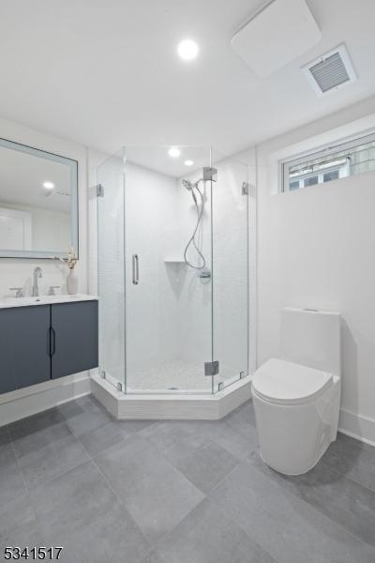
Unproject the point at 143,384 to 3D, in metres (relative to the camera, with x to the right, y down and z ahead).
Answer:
(-0.40, 0.95, 2.36)

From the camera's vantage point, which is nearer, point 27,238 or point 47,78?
point 47,78

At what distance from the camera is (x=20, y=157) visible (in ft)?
6.78

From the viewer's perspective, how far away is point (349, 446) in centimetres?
172

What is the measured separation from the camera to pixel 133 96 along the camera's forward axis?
5.67 ft

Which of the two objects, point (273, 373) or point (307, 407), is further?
point (273, 373)

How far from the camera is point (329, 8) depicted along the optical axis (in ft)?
3.80

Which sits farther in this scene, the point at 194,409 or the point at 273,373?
the point at 194,409

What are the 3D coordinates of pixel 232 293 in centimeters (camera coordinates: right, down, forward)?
(43, 11, 241)

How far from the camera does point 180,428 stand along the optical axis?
6.19 feet

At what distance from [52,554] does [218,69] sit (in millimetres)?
2544

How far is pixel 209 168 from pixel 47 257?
1.61m

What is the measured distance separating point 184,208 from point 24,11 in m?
1.72

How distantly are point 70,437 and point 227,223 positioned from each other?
2.13 metres

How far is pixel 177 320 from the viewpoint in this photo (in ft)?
9.36

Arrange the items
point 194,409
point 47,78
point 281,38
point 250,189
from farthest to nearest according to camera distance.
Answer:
point 250,189, point 194,409, point 47,78, point 281,38

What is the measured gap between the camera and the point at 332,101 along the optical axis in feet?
5.84

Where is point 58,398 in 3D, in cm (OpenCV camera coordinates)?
(-114, 103, 226)

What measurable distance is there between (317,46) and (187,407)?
2.43m

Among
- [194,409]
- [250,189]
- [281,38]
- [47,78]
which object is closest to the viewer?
[281,38]

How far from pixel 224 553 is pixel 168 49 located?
2417 millimetres

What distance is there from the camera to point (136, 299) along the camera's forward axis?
261 cm

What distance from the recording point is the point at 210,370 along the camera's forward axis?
2166 millimetres
